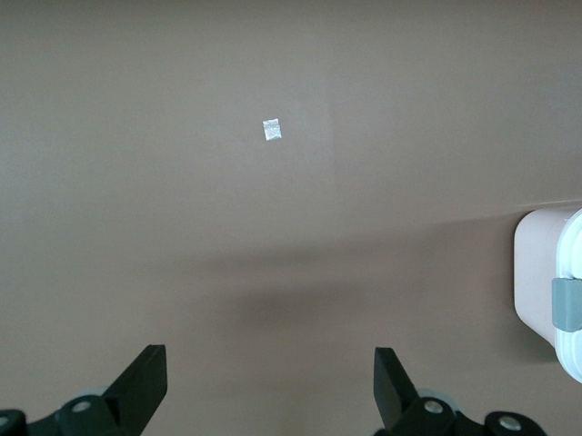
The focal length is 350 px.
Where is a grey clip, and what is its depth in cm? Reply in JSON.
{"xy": [566, 290], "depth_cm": 41.6}
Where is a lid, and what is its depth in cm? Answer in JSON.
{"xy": [568, 256], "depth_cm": 41.5}
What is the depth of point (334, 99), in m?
0.524
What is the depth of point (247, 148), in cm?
53.4
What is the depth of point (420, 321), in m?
0.572
